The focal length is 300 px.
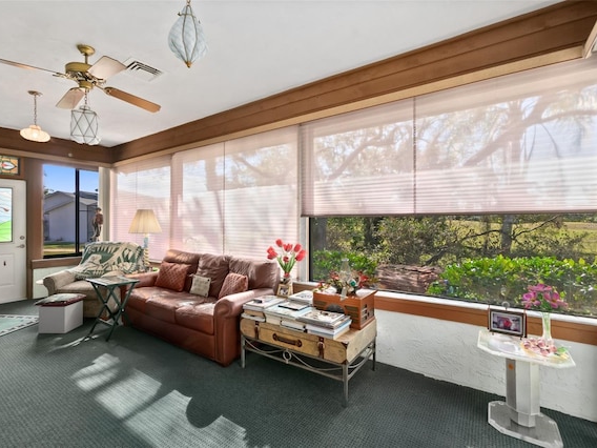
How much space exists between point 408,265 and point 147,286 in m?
3.40

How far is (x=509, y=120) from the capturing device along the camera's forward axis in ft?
8.00

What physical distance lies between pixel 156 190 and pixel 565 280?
544 centimetres

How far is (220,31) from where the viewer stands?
2.28m

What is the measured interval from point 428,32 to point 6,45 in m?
3.44

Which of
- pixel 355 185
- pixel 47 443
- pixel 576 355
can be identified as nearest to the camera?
pixel 47 443

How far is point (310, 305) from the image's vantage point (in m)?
2.72

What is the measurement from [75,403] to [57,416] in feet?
0.51

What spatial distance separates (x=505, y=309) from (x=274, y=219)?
242cm

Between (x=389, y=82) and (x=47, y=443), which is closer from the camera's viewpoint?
(x=47, y=443)

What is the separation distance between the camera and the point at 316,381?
8.48ft

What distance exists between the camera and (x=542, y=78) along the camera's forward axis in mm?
2330

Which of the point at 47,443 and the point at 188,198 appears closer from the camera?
the point at 47,443

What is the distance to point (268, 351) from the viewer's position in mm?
2827

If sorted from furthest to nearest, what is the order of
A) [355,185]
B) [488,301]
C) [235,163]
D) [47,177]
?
[47,177] > [235,163] > [355,185] > [488,301]

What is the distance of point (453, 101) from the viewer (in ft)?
8.73

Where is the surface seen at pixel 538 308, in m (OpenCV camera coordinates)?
(1.89, 0.67, 2.43)

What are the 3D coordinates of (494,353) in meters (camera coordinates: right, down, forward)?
(1.27, 0.85, 1.99)

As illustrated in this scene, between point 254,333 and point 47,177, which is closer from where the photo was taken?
point 254,333

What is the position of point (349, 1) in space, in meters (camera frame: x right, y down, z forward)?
(0.34, -1.50, 2.03)

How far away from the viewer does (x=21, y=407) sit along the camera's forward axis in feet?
6.93

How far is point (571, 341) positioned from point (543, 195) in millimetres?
1065

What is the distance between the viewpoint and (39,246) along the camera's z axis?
5097 mm
